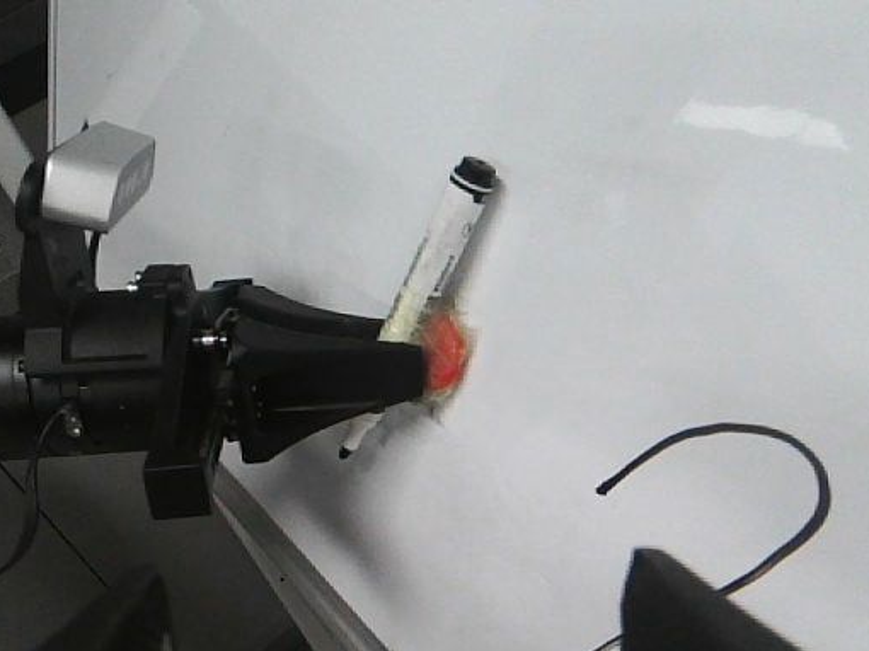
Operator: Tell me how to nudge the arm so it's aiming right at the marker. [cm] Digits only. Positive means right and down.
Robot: [+2.7, -3.8]
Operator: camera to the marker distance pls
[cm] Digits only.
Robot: 28.1
